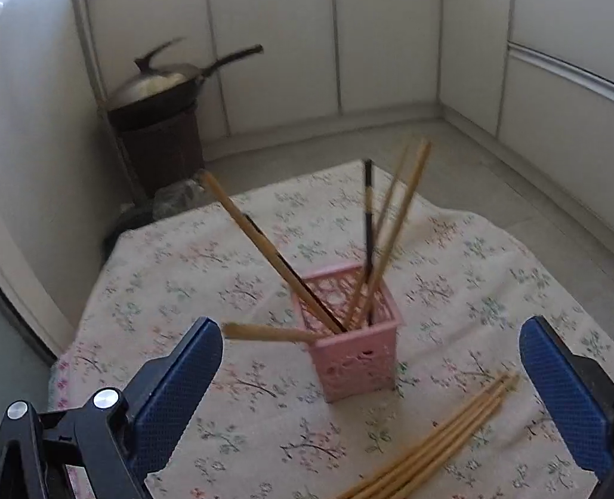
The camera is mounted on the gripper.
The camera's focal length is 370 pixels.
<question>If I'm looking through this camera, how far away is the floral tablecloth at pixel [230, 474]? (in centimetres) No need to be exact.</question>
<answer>28 cm.</answer>
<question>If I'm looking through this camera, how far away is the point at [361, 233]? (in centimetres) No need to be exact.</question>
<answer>48 cm.</answer>
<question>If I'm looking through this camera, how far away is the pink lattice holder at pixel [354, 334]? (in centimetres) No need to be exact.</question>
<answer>26 cm.</answer>
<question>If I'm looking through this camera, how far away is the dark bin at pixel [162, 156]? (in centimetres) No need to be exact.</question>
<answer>94 cm.</answer>
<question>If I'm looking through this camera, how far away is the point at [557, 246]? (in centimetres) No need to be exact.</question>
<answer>76 cm.</answer>
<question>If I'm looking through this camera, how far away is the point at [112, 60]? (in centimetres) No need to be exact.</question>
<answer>95 cm.</answer>
